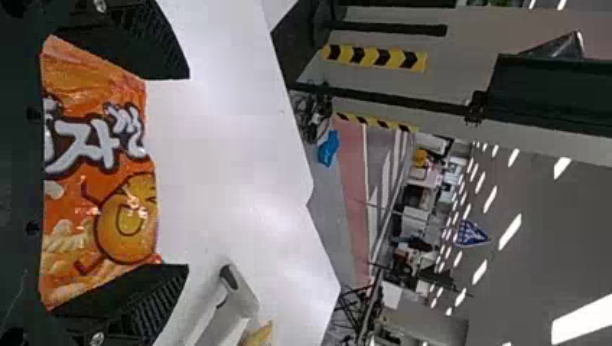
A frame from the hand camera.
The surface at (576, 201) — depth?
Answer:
About 3.85 metres
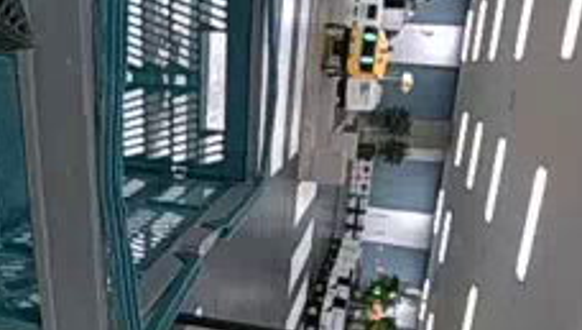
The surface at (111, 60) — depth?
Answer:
About 0.21 metres
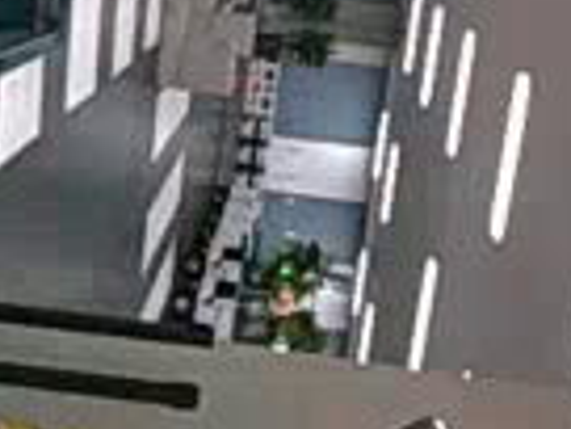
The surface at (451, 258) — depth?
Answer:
About 8.09 metres
